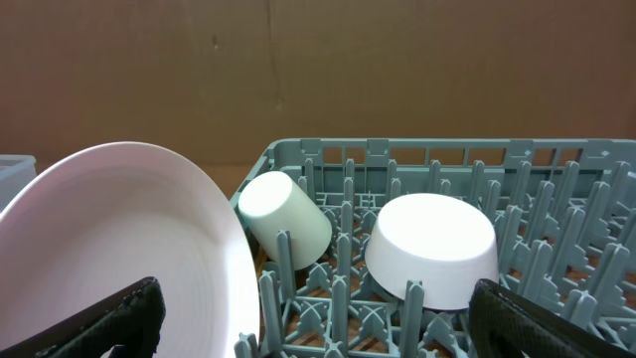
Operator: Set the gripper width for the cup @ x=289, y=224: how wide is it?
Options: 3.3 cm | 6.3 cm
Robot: 6.3 cm
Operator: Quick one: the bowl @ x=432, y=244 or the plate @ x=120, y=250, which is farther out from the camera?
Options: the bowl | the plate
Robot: the bowl
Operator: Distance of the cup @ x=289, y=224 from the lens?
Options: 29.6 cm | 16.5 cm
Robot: 29.6 cm
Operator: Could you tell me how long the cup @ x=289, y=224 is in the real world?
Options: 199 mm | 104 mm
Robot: 104 mm
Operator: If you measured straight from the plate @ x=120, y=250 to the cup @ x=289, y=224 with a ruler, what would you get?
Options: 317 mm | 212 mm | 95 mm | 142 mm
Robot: 142 mm
